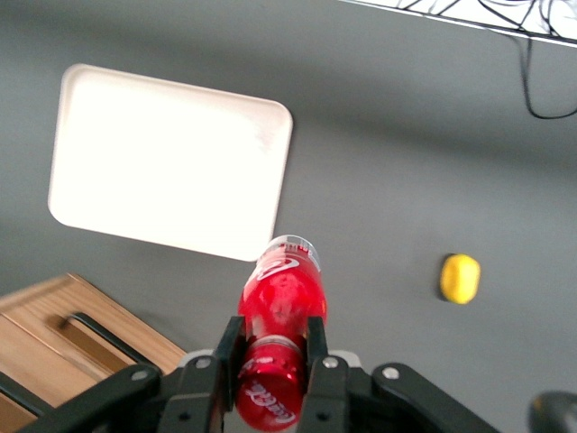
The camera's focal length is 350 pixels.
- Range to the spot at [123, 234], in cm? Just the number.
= 59.7
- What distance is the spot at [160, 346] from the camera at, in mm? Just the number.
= 589
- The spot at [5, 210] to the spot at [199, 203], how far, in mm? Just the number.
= 339
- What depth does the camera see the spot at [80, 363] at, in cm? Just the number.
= 45.4
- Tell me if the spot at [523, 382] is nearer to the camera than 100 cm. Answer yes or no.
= yes
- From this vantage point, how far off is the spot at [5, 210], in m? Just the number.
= 0.595
